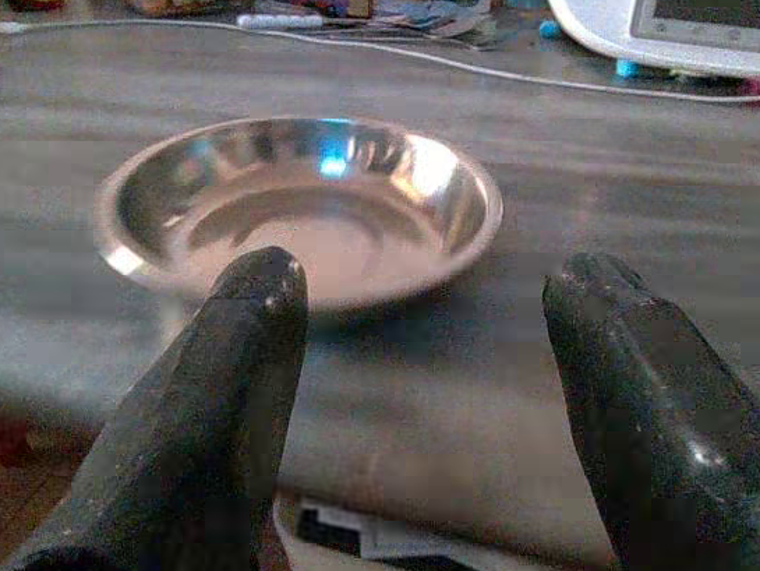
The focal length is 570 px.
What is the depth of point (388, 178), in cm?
24.3
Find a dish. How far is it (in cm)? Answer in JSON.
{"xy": [303, 204], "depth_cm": 23.9}
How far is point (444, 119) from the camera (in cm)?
34.7
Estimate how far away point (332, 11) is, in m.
0.56
